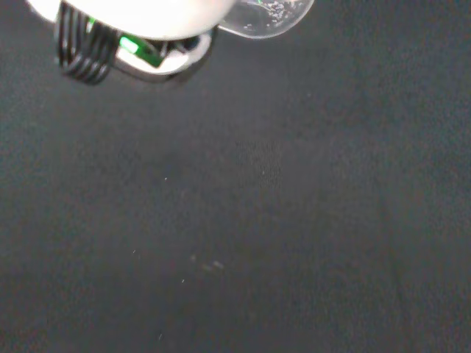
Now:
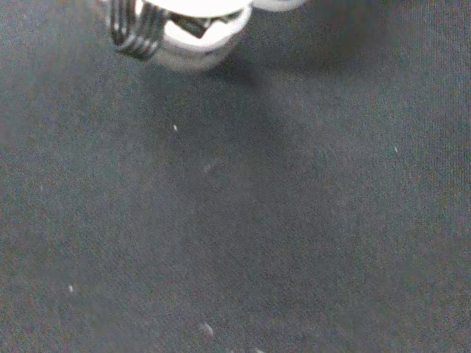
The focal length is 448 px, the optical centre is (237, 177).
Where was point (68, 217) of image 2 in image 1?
[126, 225]
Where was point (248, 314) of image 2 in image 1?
[210, 251]
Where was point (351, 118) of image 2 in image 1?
[245, 161]
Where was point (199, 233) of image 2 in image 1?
[184, 222]
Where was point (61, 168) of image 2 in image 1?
[118, 205]
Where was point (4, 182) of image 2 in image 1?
[93, 215]
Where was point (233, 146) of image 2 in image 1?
[194, 183]
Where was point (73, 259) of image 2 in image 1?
[131, 242]
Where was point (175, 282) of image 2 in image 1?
[177, 244]
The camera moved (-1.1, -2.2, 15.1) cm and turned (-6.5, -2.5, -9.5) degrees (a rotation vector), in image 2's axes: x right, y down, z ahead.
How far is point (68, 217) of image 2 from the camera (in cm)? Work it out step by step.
In image 1: (126, 225)
Lens distortion: small
Corrected for the turn = (126, 225) rotated by (6.5, 2.5, 9.5) degrees = (145, 157)
Shift in x = 145 - 68 = 77 px
Pixels from centre = 145 - 237 = -92 px
Depth = (focal length · move right - pixels from centre · move ahead) / shift = (448 · (-1.1) - (-92) · 15.1) / 77 = (-492.8 - (-1389.2)) / 77 = 896.4 / 77 = 11.6 cm
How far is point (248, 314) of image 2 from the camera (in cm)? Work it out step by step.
In image 1: (210, 251)
Lens distortion: small
Corrected for the turn = (210, 251) rotated by (6.5, 2.5, 9.5) degrees = (222, 196)
Shift in y = 196 - 314 = -118 px
Pixels from centre = 196 - 177 = 19 px
Depth = (focal length · move down - pixels from centre · move ahead) / shift = (448 · (-2.2) - 19 · 15.1) / (-118) = (-985.6 - 286.9) / (-118) = -1272.5 / (-118) = 10.8 cm
